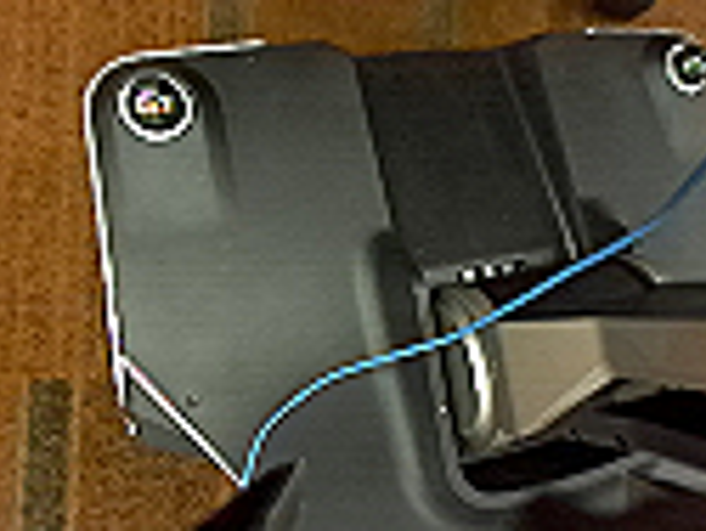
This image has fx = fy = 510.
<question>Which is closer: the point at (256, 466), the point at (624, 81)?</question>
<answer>Looks like the point at (256, 466).</answer>
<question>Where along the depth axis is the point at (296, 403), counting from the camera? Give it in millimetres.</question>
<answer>375 millimeters from the camera.</answer>
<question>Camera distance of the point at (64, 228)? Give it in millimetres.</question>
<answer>It's roughly 668 millimeters from the lens.</answer>
